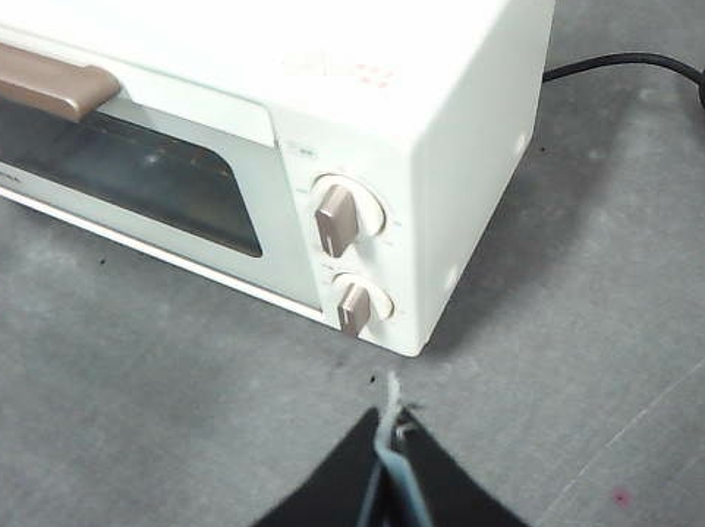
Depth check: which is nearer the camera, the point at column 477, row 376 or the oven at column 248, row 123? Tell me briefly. The oven at column 248, row 123, it seems.
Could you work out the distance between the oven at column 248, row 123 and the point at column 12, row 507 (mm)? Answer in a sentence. That's roughly 271 mm.
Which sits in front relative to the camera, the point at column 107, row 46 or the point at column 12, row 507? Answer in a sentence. The nearer one is the point at column 107, row 46.
